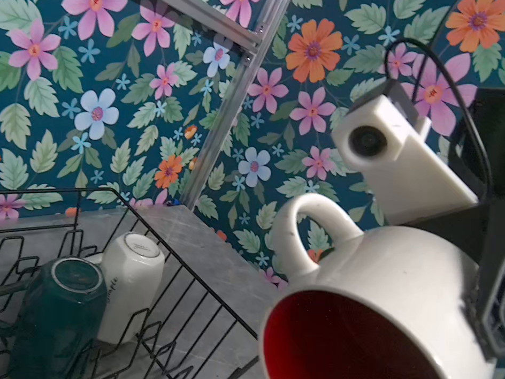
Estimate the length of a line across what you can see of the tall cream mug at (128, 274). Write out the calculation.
Real size ≈ 11.7 cm
Edges: (124, 233), (135, 332)
Apparent size = √((135 − 124)² + (332 − 233)²) = 100 px
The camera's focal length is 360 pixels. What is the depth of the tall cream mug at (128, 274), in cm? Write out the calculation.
Depth = focal length × real size ÷ apparent size = 360 × 11.7 ÷ 100 = 42.1 cm
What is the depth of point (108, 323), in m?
0.423
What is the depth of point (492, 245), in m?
0.155
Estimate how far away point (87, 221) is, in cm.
67.8
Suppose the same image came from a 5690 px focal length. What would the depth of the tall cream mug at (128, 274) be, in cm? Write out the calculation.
Depth = focal length × real size ÷ apparent size = 5690 × 11.7 ÷ 100 = 665.7 cm
